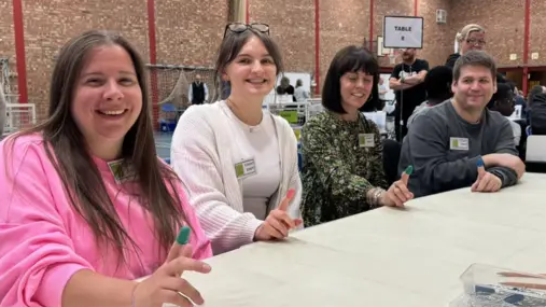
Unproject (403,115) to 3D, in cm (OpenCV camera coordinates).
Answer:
(145, -42, 527)

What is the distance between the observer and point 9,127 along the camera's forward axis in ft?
21.8

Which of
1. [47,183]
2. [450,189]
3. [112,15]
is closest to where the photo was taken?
[47,183]

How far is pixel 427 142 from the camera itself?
2283 mm

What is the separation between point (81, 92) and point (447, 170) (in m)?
1.66

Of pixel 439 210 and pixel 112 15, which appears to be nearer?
pixel 439 210

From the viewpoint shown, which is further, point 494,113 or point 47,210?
point 494,113

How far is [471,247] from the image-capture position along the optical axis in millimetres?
1255

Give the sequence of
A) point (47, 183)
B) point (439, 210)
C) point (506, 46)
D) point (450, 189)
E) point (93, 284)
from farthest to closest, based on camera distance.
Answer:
point (506, 46)
point (450, 189)
point (439, 210)
point (47, 183)
point (93, 284)

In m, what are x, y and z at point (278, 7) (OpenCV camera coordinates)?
(0.13, -3.55, 11.40)

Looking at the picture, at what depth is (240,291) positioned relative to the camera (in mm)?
970

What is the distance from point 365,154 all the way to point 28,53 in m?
7.68

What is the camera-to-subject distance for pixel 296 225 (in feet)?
4.52

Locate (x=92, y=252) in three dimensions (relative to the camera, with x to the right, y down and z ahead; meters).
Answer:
(-0.41, 0.23, 1.09)

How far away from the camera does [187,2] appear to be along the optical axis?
32.9 feet

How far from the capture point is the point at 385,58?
13527 millimetres

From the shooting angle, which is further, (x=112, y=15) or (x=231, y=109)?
(x=112, y=15)

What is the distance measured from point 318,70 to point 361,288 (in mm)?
11772

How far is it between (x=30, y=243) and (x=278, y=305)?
479mm

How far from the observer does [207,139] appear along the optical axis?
5.60ft

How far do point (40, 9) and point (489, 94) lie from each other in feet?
26.6

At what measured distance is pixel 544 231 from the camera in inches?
55.6

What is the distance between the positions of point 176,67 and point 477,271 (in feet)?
31.7
